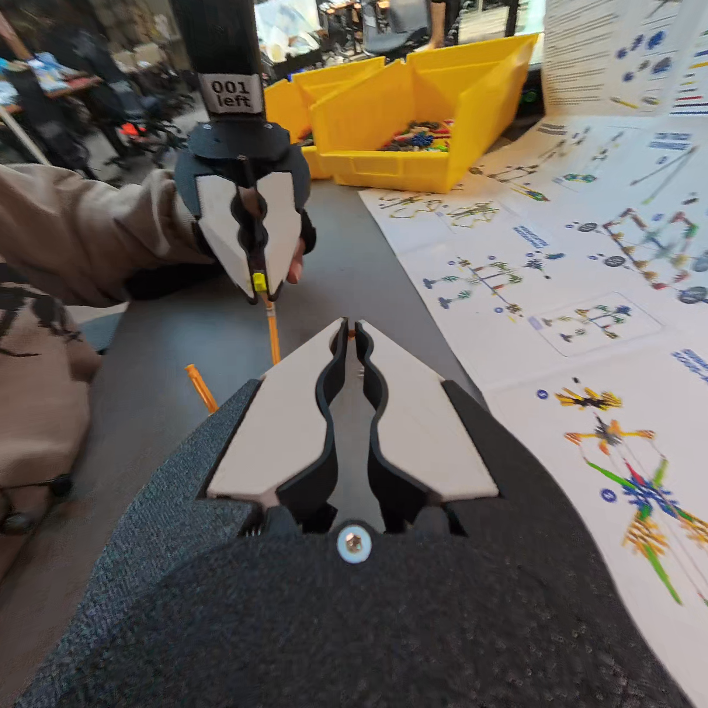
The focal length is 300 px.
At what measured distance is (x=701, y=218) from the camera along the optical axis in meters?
0.229

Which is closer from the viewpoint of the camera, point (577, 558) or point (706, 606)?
point (577, 558)

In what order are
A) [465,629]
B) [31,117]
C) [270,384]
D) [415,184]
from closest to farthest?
1. [465,629]
2. [270,384]
3. [415,184]
4. [31,117]

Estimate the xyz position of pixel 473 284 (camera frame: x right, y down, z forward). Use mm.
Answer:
(110, -64, 274)

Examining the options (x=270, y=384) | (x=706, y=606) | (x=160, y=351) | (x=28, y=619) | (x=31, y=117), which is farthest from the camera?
(x=31, y=117)

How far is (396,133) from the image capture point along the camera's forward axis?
554mm

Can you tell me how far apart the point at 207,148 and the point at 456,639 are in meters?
0.275

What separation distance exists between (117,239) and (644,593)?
49.4cm

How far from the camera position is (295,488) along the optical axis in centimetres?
6.6

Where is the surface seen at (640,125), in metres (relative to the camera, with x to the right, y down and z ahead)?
(0.283, -0.225, 0.293)

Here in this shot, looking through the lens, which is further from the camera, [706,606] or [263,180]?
[263,180]

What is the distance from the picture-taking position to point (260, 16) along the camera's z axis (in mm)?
2010

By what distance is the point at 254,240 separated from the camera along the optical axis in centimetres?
24.9

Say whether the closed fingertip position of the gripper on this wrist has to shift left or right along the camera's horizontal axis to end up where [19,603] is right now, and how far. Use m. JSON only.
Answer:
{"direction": "left", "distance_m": 0.195}

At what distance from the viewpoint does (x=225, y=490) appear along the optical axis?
6.4cm

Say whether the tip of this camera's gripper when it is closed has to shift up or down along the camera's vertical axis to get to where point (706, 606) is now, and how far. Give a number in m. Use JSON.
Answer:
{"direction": "down", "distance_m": 0.118}

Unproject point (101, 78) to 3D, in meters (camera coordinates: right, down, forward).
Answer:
(-2.491, -2.713, 2.928)

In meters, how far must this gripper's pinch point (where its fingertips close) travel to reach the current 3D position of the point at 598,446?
0.155

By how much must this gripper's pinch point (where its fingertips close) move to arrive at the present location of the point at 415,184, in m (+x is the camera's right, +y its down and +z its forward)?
(0.082, -0.210, 0.241)

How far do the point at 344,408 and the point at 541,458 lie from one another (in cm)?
12.5

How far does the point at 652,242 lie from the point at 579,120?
0.217 m

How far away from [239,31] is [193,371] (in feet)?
0.681

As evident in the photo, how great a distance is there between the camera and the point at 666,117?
27.1 cm

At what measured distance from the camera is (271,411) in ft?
0.277

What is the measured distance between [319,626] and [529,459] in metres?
0.057

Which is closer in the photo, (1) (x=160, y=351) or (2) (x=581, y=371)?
(2) (x=581, y=371)

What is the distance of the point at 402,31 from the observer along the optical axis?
9.344 feet
